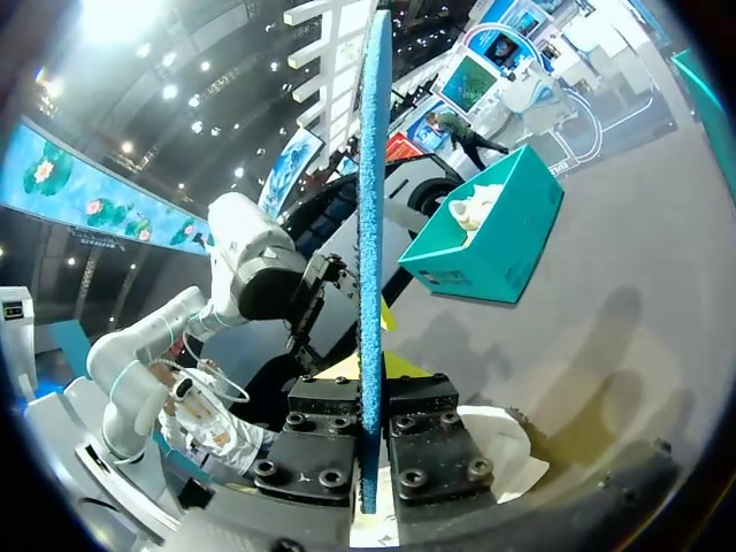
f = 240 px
The camera is separated from pixel (267, 326) by 2.38 m.
The camera is separated from the insole near (370, 230) by 0.07 m.
The camera is separated from pixel (409, 98) by 6.63 m.
The camera is separated from pixel (352, 73) by 5.83 m.
The camera is separated from pixel (340, 167) by 6.62 m.
The camera is separated from pixel (416, 286) by 0.86 m.
From the lens, pixel (291, 270) is about 0.25 m away.
